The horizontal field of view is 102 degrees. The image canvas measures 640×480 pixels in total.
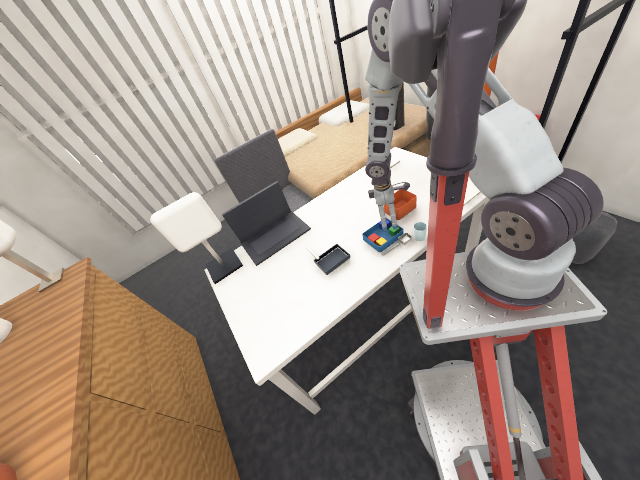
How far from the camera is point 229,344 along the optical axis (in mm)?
1897

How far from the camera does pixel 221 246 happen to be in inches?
106.03

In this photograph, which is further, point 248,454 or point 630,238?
point 630,238

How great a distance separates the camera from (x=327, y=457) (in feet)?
4.329

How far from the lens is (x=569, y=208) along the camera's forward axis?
39.1 cm

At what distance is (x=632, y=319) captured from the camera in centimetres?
138.9

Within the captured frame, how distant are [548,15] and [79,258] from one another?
156.27 inches

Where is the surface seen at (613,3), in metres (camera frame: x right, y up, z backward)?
(1.248, 1.006, -1.106)

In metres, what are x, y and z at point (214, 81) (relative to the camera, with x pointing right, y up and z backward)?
(-0.925, 1.389, -2.280)

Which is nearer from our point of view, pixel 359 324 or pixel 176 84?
pixel 359 324

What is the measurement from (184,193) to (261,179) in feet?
3.420

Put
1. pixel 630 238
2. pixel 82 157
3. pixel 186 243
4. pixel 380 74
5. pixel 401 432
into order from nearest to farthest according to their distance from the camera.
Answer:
pixel 380 74
pixel 186 243
pixel 401 432
pixel 630 238
pixel 82 157

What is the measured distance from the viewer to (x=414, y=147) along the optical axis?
2240 millimetres

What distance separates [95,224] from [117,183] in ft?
1.463

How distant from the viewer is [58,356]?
93.0 cm

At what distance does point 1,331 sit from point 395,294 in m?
1.992

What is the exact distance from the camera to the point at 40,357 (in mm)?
949

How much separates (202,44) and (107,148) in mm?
1147

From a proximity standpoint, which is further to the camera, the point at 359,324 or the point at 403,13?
the point at 359,324

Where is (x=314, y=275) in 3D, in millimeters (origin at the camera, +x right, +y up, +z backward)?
(-25, -159, -1161)

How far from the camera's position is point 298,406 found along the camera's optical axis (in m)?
1.509

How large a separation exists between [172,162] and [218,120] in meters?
0.579

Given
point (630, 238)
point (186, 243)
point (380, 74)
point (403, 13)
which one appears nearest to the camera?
point (403, 13)
